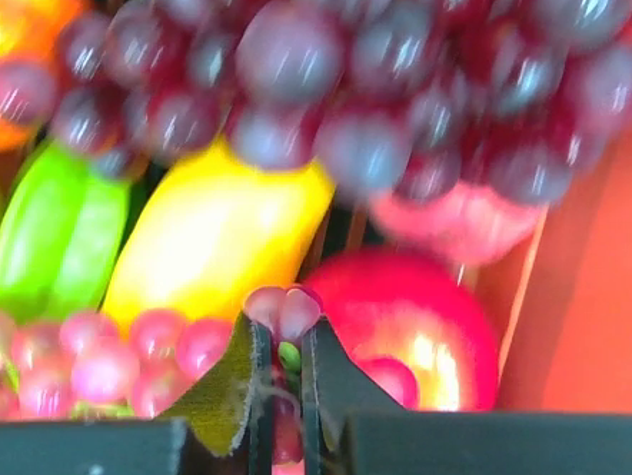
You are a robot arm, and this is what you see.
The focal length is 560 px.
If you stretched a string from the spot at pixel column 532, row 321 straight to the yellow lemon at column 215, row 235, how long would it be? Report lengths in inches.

approx. 4.1 in

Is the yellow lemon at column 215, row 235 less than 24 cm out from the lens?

yes

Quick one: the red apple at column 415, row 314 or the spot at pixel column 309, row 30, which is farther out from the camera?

the red apple at column 415, row 314

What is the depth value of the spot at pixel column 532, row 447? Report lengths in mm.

approx. 33 mm

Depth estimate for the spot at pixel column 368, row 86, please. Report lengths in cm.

approx. 11.8 cm

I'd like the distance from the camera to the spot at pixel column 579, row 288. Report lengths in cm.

approx. 16.0 cm

